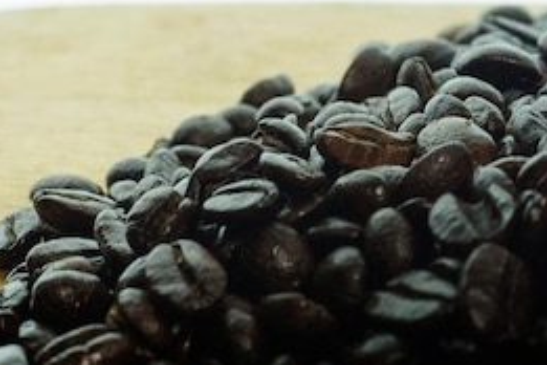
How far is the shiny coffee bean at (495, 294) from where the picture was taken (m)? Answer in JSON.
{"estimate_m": 0.332}

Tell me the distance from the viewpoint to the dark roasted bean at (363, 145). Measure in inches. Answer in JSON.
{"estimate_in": 14.2}

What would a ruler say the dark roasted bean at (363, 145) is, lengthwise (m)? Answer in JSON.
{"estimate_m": 0.011}

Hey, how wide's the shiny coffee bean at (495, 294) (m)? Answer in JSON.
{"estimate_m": 0.008}

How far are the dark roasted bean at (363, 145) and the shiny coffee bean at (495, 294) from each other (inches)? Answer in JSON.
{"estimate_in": 1.4}

